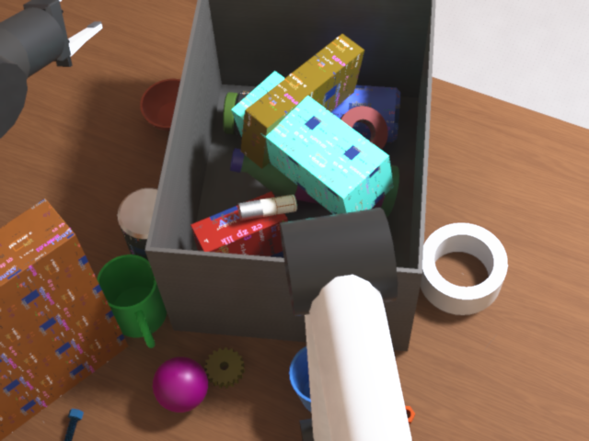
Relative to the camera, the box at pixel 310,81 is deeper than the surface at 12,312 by 19.4 centimetres.
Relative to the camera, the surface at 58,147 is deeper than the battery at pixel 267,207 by 21.4 centimetres.
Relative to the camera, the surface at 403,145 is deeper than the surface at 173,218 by 20.4 centimetres.
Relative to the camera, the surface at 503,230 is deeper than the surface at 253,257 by 25.7 centimetres.
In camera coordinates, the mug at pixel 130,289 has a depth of 126.6 centimetres.
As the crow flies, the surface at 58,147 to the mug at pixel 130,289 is 26.1 centimetres.
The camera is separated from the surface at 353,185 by 110.6 centimetres.
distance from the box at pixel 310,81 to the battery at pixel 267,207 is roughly 16.5 centimetres
